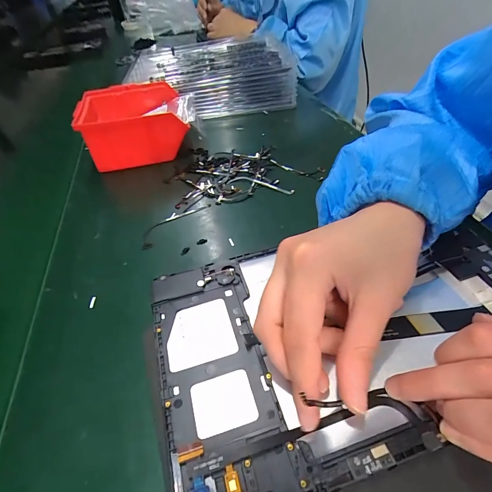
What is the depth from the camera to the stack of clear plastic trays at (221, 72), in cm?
55.7
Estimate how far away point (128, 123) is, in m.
0.392
